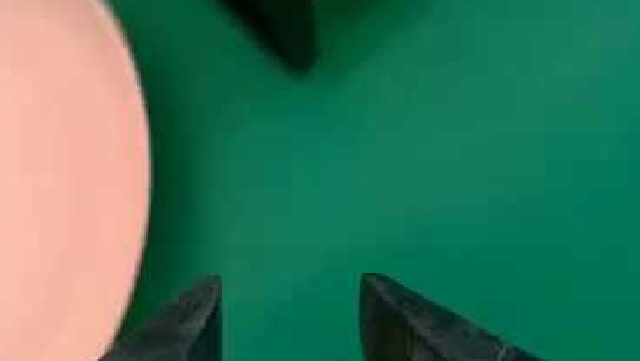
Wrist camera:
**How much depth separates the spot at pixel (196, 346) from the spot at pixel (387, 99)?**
Roughly 11.7 cm farther from the camera.

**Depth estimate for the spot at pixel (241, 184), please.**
Its depth is about 18.6 cm.

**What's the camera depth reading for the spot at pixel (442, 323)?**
Around 8.1 cm.

